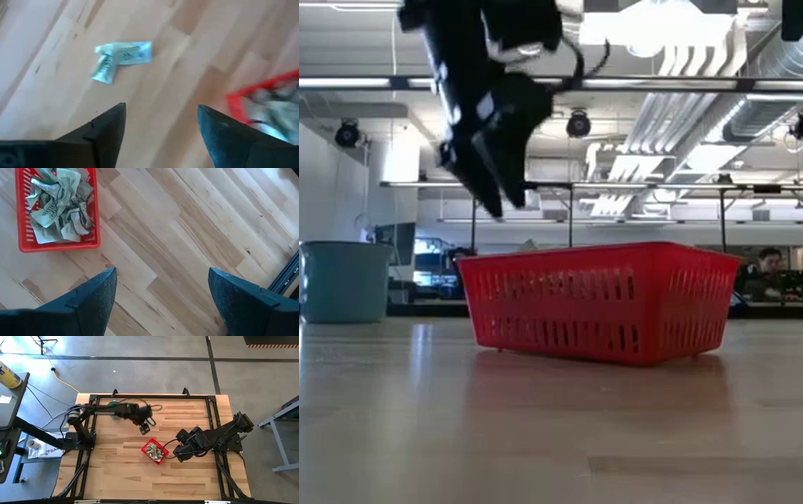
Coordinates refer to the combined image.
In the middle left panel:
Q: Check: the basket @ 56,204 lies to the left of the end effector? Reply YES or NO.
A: YES
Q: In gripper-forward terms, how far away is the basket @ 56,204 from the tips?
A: roughly 0.17 m
